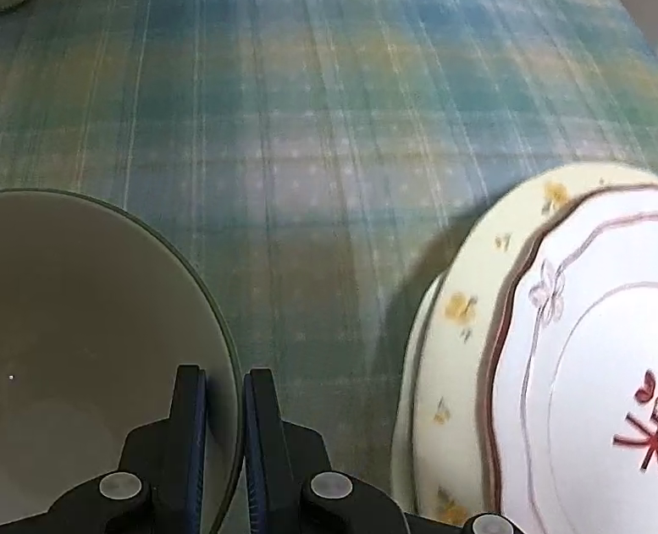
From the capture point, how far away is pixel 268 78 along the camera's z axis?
254 mm

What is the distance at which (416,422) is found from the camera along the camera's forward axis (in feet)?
0.48

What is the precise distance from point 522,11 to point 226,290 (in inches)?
10.94

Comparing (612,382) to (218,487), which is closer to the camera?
(218,487)

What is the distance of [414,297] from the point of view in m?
0.21

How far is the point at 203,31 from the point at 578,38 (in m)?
0.25

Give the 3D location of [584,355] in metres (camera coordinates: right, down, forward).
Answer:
(0.097, 0.033, 0.177)

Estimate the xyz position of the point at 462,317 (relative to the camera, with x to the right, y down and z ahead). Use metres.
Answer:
(0.043, 0.016, 0.161)

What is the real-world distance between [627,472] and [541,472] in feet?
0.16

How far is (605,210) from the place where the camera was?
17.8 centimetres

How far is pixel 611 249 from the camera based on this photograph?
0.588 feet

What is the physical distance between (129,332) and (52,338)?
30mm

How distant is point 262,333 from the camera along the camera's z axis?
196mm

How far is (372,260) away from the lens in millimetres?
215

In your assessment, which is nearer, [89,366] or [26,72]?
[89,366]

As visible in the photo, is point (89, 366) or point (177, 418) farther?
point (89, 366)

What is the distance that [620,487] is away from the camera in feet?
0.52

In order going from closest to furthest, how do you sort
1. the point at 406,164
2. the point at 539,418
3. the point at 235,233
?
1. the point at 539,418
2. the point at 235,233
3. the point at 406,164

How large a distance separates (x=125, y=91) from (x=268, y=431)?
0.21m

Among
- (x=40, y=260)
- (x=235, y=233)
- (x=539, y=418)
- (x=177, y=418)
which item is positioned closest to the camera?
(x=177, y=418)

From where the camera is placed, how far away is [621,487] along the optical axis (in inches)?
6.23

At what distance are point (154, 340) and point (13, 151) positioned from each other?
157 millimetres

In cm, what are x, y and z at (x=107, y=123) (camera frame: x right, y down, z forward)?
(-10.7, -7.1, 23.1)
